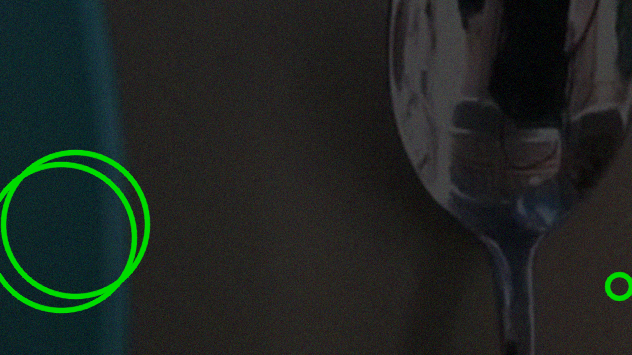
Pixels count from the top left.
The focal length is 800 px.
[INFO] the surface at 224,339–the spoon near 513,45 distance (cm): 5
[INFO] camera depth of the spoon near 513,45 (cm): 10
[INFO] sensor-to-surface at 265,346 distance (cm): 11
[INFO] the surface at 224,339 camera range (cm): 11
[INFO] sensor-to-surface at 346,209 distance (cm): 11
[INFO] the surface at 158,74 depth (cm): 11
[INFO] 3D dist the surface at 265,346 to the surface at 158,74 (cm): 4
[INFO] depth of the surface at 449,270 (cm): 11
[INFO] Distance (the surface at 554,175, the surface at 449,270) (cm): 2
